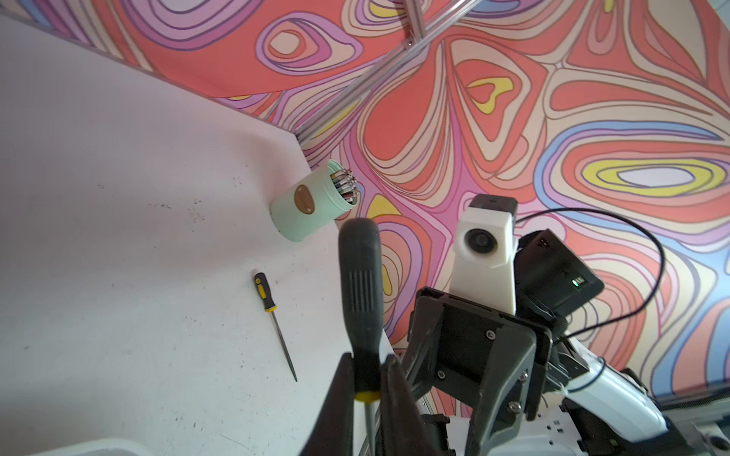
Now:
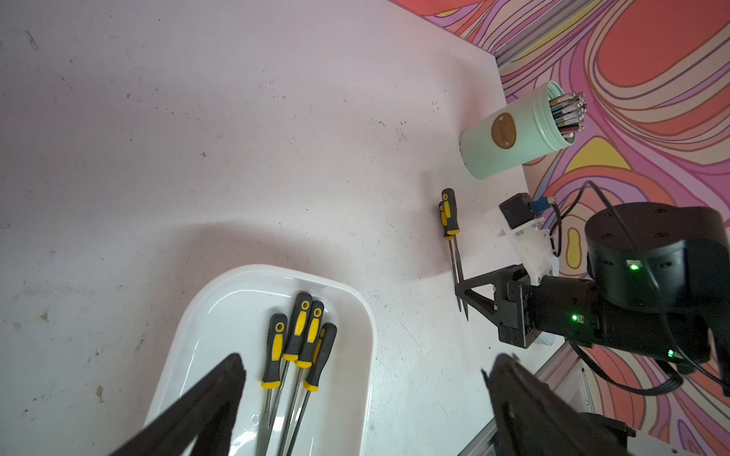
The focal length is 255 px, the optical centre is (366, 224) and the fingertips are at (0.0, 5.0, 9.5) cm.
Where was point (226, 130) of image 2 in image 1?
out of view
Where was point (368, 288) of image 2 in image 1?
[163, 414]
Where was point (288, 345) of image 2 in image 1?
out of view
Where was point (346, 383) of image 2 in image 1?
out of view
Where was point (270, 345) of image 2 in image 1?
out of view
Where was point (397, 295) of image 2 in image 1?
[211, 402]
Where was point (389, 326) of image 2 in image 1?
[204, 446]
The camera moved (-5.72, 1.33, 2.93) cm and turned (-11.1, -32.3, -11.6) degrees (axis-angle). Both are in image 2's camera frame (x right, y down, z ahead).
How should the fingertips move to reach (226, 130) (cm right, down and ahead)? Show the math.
Match in image 1: out of view, so can't triangulate
Estimated depth ≈ 26.9 cm
Right of the camera ≈ -14.8 cm
Down from the camera ≈ -9.3 cm
From the fingertips = (right, down, depth) - fingertips = (-14.8, -9.3, 26.9) - (0.0, 5.0, 9.5) = (-14.8, -14.3, 17.4) cm
If I closed now, would that point be between the fingertips? no
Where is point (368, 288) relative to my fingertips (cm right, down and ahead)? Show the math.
Match in image 1: (163, 414)
Lens distortion: small
Without the rotation = (163, 414) rotated by (11.1, 32.3, 11.6) degrees = (327, 296)
Disparity in x = 327 - 368 = -41 px
Pixels from centre = 327 - 366 = -39 px
Depth = (focal length × move right - pixels from centre × move ahead) / disparity = (255 × (-5.72) - (-39) × 2.93) / (-41) = (-1458.6 - (-114.27)) / (-41) = -1344.33 / (-41) = 32.8 cm
Right of the camera ≈ 0.3 cm
Down from the camera ≈ 7.7 cm
From the fingertips = (right, down, depth) - fingertips = (0.3, 7.7, 32.8) - (0.0, 5.0, 9.5) = (0.3, 2.7, 23.3) cm
If I closed now, would that point be between the fingertips? no
